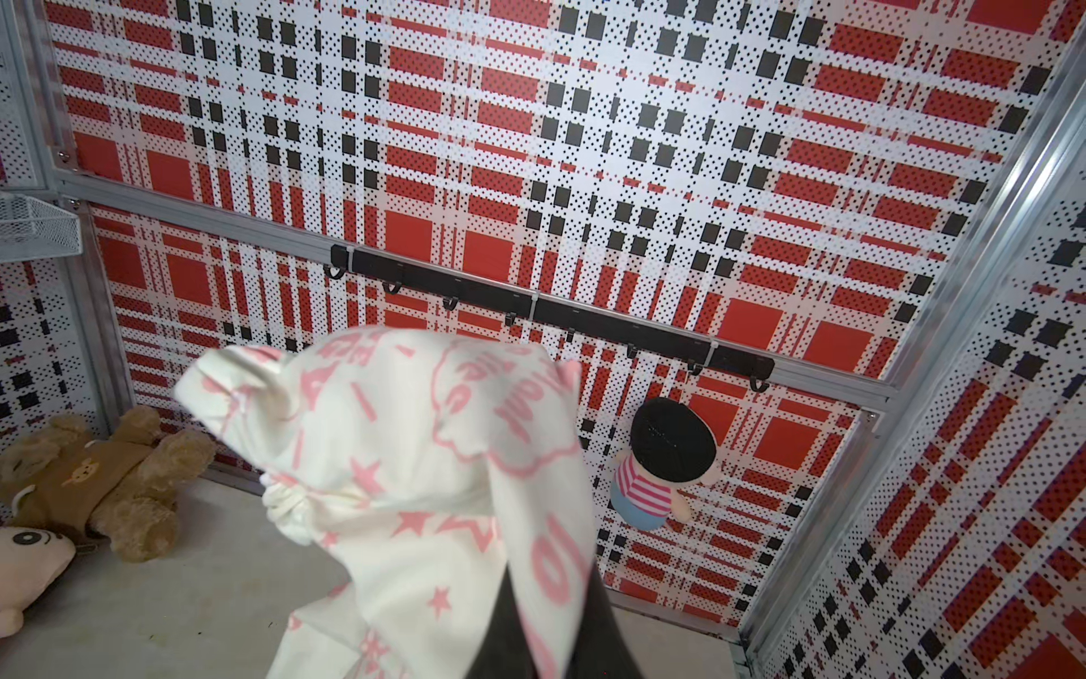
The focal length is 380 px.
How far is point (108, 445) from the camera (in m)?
0.593
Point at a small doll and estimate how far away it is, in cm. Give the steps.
Pixel: (673, 460)
Opposite edges: (644, 530), (691, 410)
Size in the image = sqrt((691 - 644)^2 + (530 - 410)^2) = 129 px
True size: about 16.5 cm
Distance = focal length * true size / size in the image = 380 * 16.5 / 129 = 48.6 cm
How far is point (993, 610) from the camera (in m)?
0.359
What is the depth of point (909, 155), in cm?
41.8
